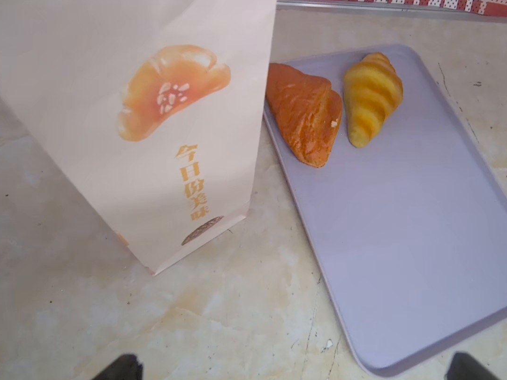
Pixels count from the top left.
(1) From this photo, how wide is the yellow croissant @ (373, 84) (cm)? Tell me briefly.
Solution: Roughly 7.4 centimeters.
(2) Which one is more in the foreground, the paper bag or the lilac tray? Tell me briefly.
Solution: Should be the paper bag.
